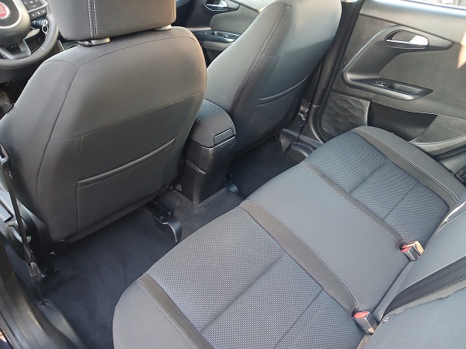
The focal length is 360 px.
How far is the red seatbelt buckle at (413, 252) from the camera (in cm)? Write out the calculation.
Edge pixels: (403, 244), (417, 259)
Real size: about 6.4 cm
Size in the image = sqrt((417 - 403)^2 + (259 - 244)^2) = 21 px
Distance = focal length * real size / size in the image = 360 * 6.4 / 21 = 109.7 cm
